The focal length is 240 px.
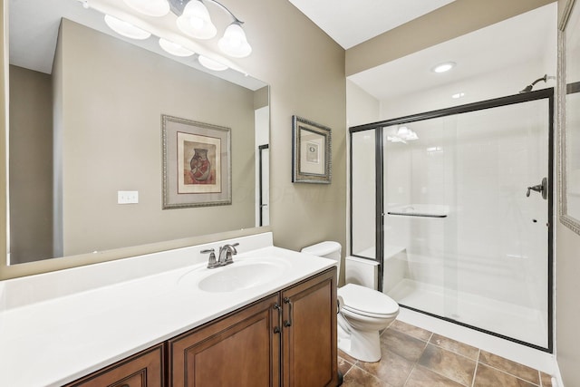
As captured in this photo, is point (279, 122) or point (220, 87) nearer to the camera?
point (220, 87)

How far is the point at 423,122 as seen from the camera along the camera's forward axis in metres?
2.30

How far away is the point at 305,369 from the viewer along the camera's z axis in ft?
3.76

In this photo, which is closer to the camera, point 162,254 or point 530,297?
point 162,254

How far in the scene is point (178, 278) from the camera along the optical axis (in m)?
1.08

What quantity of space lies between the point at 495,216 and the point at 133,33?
2.91 meters

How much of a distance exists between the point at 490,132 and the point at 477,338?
1688 mm

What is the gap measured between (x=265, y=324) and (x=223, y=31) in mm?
1588

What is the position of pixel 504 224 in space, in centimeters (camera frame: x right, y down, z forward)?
(187, 27, 209)

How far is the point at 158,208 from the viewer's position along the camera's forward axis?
1.16m

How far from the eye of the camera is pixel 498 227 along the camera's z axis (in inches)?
83.9

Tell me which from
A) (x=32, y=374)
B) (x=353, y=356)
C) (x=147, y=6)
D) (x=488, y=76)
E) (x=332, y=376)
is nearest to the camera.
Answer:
(x=32, y=374)

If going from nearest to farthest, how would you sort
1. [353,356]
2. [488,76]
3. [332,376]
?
[332,376], [353,356], [488,76]

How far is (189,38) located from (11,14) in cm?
65

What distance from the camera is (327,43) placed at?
2225 millimetres

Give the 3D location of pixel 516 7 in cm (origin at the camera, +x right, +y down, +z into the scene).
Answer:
(152, -125, 161)

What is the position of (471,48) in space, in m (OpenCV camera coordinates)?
(1.48, -1.18, 1.95)

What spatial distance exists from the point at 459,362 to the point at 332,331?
1067mm

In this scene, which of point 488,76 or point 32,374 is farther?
point 488,76

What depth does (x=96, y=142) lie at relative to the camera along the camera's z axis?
3.20ft

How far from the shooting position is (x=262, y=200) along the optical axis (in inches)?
65.5

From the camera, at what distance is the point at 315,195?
2094 millimetres

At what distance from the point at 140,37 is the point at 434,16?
2153 millimetres
